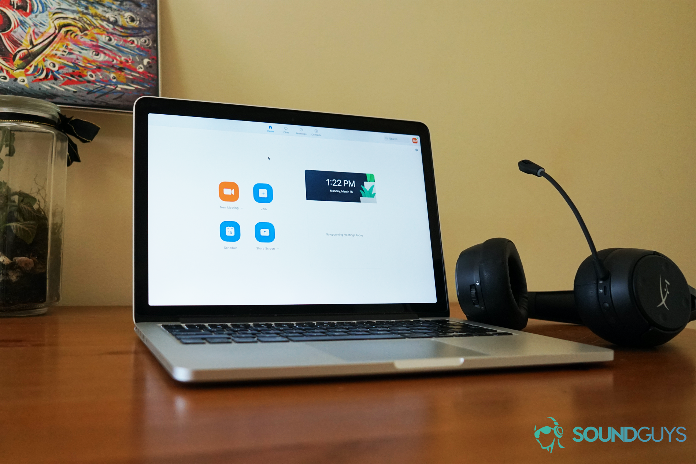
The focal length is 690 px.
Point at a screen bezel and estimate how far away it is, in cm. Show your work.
Position in the image: (278, 119)
Endpoints: (133, 194), (439, 236)
Size in pixels = √((439 − 133)² + (236 − 194)²) = 309 px
Actual size ≈ 28.9 cm
Distance = focal length × actual size / size in pixels = 690 × 28.9 / 309 = 64.5 cm
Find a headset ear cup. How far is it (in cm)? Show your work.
Position in the image: (503, 284)
Endpoints: (495, 238), (511, 328)
Size in pixels = √((511 − 495)² + (328 − 238)²) = 91 px
Actual size ≈ 8.1 cm
Distance = focal length × actual size / size in pixels = 690 × 8.1 / 91 = 61.4 cm
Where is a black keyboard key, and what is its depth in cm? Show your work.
Position in the image: (341, 338)
Endpoints: (289, 338), (402, 337)
Size in pixels = √((402 − 289)² + (338 − 337)²) = 113 px
Actual size ≈ 8.2 cm
Distance = focal length × actual size / size in pixels = 690 × 8.2 / 113 = 50.1 cm
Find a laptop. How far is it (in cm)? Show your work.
Position in the image: (300, 249)
Endpoints: (136, 184), (610, 357)
Size in pixels = √((610 − 136)² + (357 − 184)²) = 505 px
Actual size ≈ 47.0 cm
Distance = focal length × actual size / size in pixels = 690 × 47.0 / 505 = 64.2 cm
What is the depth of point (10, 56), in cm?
74.2
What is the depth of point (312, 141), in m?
0.699
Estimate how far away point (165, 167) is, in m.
0.639
